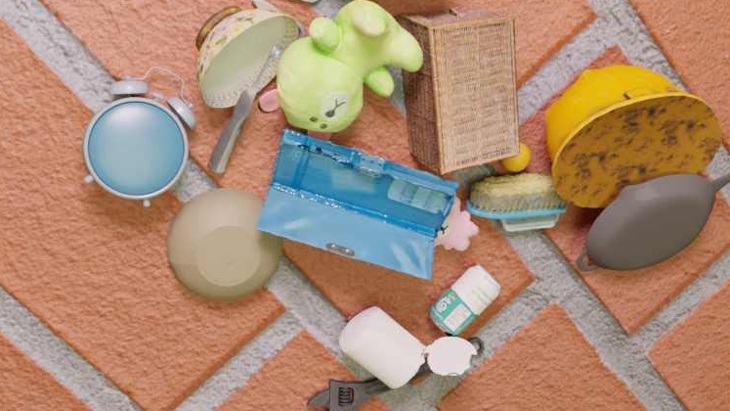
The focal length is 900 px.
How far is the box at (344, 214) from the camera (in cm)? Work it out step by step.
Edges: (271, 176), (441, 229)
True size parallel to the image plane: about 21.9 cm
Size in pixels = sqrt((441 - 271)^2 + (229 - 176)^2) = 178 px
Depth = focal length * true size / size in pixels = 900 * 21.9 / 178 = 110.7 cm
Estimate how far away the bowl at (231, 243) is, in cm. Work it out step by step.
Edges: (166, 243), (282, 243)
True size parallel to the image plane: about 14.9 cm
Size in pixels = 282 - 166 = 116 px
Depth = focal length * true size / size in pixels = 900 * 14.9 / 116 = 115.6 cm
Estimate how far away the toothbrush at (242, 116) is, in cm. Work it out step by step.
Edges: (276, 46), (211, 173)
True size parallel to the image plane: about 17.3 cm
Size in pixels = sqrt((276 - 211)^2 + (173 - 46)^2) = 143 px
Depth = focal length * true size / size in pixels = 900 * 17.3 / 143 = 108.9 cm
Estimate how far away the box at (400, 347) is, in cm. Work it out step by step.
Edges: (341, 330), (467, 370)
True size parallel to the image plane: about 17.8 cm
Size in pixels = sqrt((467 - 341)^2 + (370 - 330)^2) = 132 px
Depth = focal length * true size / size in pixels = 900 * 17.8 / 132 = 121.4 cm
